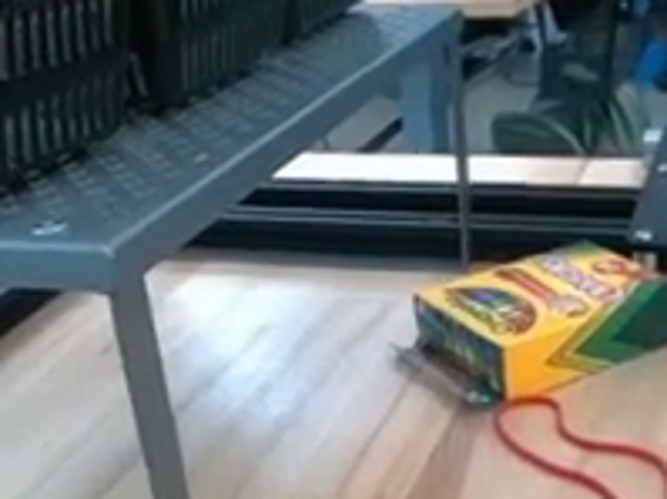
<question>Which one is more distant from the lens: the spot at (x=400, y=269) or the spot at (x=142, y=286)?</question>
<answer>The spot at (x=400, y=269)</answer>
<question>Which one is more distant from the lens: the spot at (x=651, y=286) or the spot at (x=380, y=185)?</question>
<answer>The spot at (x=380, y=185)</answer>
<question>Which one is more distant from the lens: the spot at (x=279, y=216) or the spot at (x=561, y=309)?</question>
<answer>The spot at (x=279, y=216)</answer>
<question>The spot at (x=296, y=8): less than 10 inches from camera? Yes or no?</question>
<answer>No</answer>
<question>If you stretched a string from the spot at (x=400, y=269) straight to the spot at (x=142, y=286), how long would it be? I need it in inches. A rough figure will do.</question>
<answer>Around 12 inches</answer>
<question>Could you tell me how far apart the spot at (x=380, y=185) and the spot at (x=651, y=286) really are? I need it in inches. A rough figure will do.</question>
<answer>Around 9 inches</answer>
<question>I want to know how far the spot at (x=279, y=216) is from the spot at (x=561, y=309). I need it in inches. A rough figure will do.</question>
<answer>Around 9 inches</answer>
